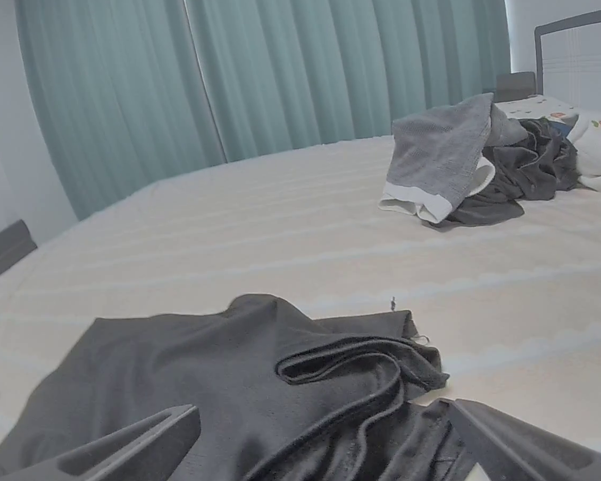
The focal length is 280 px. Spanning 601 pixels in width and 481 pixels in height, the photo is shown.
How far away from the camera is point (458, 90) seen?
132.2 cm

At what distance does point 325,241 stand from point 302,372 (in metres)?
0.202

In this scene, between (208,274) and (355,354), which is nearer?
(355,354)

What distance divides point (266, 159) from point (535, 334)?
45.11 inches

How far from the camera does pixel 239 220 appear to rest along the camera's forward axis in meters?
0.480

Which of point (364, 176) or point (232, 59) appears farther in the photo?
point (232, 59)

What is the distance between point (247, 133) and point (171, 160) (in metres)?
0.582

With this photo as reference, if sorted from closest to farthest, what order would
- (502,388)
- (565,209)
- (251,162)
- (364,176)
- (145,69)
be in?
(502,388)
(565,209)
(364,176)
(251,162)
(145,69)

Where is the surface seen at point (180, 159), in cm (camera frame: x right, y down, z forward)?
(-80.4, -55.2, 176.3)

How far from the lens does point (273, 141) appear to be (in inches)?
63.67

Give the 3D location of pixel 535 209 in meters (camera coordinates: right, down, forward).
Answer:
(0.315, -0.050, 0.298)

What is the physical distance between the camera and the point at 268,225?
423 millimetres

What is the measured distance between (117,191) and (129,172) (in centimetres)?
22.0

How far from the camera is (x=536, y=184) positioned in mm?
319

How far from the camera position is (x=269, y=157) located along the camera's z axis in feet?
3.976

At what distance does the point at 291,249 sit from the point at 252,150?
1473 millimetres

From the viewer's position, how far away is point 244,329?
0.610ft

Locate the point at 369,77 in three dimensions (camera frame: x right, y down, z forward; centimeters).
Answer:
(36.1, -88.3, 136.0)

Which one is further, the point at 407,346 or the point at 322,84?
the point at 322,84

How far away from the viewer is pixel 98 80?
61.34 inches

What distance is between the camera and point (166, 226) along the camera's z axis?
0.559 m

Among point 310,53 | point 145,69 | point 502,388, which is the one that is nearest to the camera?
point 502,388

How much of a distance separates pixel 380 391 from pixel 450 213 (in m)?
0.241
